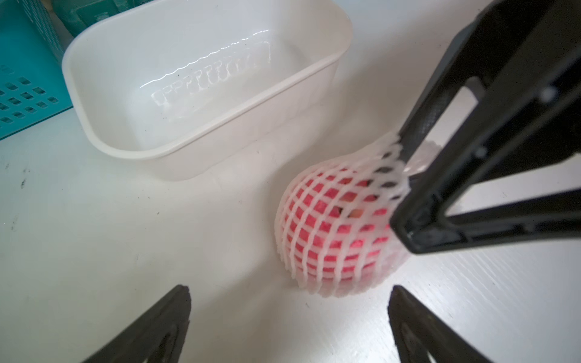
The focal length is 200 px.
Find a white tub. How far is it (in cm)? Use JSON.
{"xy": [186, 76], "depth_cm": 24.7}
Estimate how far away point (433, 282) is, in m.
0.17
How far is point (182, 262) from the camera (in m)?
0.17
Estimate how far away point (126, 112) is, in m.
0.22
